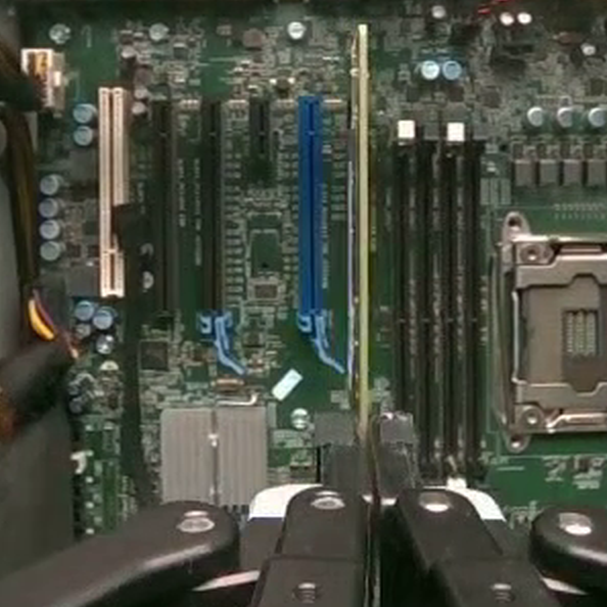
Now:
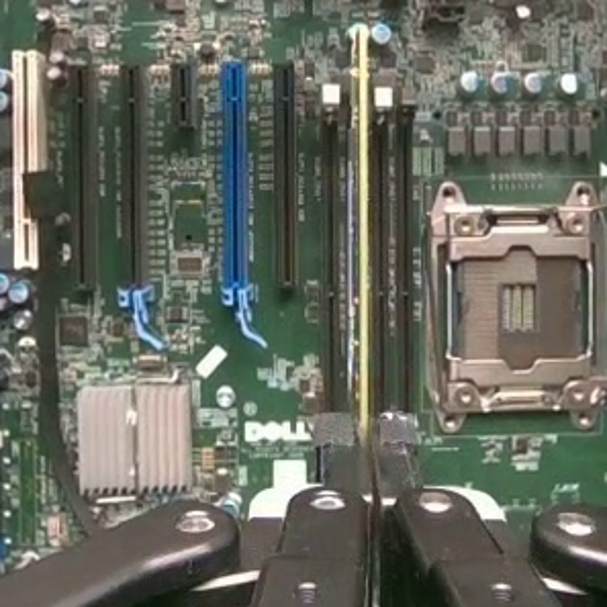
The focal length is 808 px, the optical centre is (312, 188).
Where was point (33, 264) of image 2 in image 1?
[119, 293]
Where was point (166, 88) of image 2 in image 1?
[244, 122]
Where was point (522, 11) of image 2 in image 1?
[587, 48]
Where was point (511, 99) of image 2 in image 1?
[575, 132]
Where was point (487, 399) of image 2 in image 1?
[551, 421]
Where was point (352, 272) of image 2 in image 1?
[422, 299]
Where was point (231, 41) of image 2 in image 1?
[306, 77]
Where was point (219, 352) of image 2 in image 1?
[294, 376]
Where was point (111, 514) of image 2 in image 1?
hidden
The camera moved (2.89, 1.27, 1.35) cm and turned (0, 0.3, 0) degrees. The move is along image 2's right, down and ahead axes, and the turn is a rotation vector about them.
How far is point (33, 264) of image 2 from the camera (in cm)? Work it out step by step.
Match in image 1: (119, 293)
Lens distortion: small
Corrected for the turn = (119, 293) rotated by (0, -0.3, 0) degrees = (115, 293)
Disparity in x = 115 - 33 = 82 px
Pixels from centre = 115 - 312 = -197 px
Depth = (focal length · move right - pixels from centre · move ahead) / disparity = (808 · 2.89 - (-197) · 1.35) / 82 = (2335.12 - (-265.95)) / 82 = 2601.07 / 82 = 31.7 cm
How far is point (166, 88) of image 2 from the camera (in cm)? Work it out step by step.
Match in image 1: (244, 122)
Lens distortion: small
Corrected for the turn = (244, 122) rotated by (0, -0.3, 0) degrees = (240, 122)
Disparity in x = 240 - 166 = 74 px
Pixels from centre = 240 - 312 = -72 px
Depth = (focal length · move right - pixels from centre · move ahead) / disparity = (808 · 2.89 - (-72) · 1.35) / 74 = (2335.12 - (-97.2)) / 74 = 2432.32 / 74 = 32.9 cm
